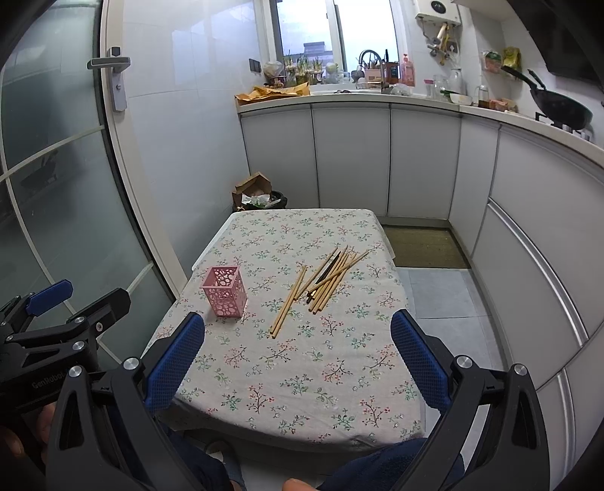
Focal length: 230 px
From the look of it, point column 423, row 157 is 40.8 inches from the camera.
Between point column 361, row 306 and point column 312, row 89, the one more in the foreground is point column 361, row 306.
Along the camera's viewing axis, point column 349, row 301 is 20.8 inches out.
The camera's distance to point column 303, row 445 comes out to 11.4 inches.
The camera depth at point column 282, row 317 is 20.1 inches.
From where the picture was taken, point column 473, row 355 is about 23.9 inches away.
